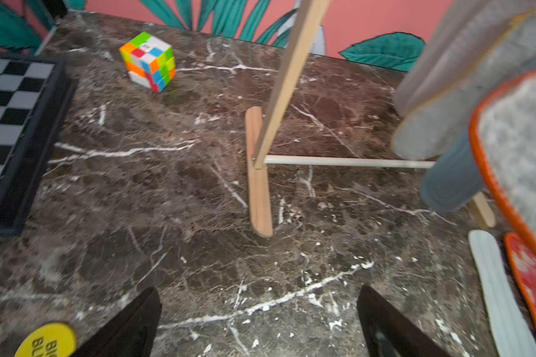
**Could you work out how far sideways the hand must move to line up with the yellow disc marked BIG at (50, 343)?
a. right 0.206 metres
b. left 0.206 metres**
b

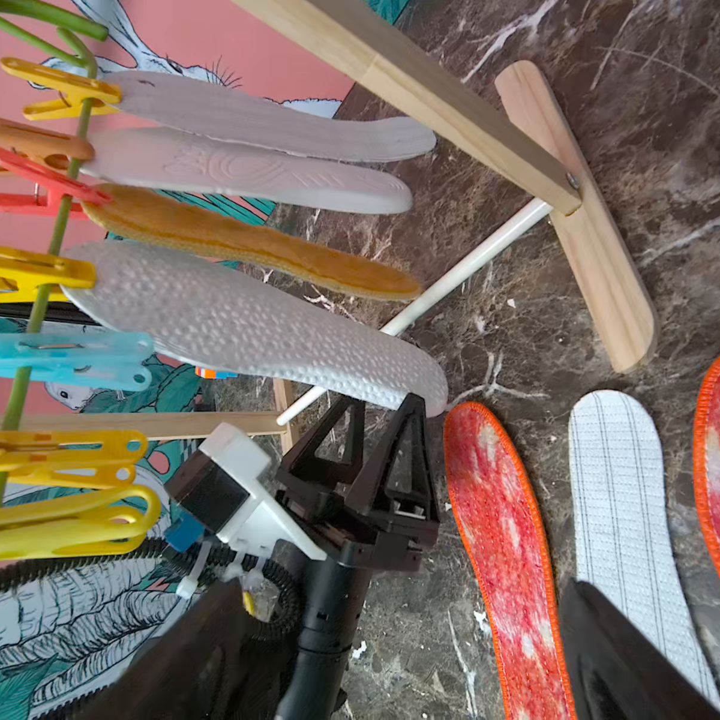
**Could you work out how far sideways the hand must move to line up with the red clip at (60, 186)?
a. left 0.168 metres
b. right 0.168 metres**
a

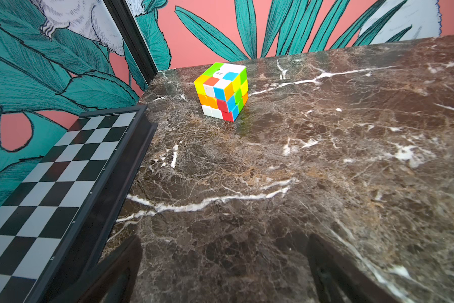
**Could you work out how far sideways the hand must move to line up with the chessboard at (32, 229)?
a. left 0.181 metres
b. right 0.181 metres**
a

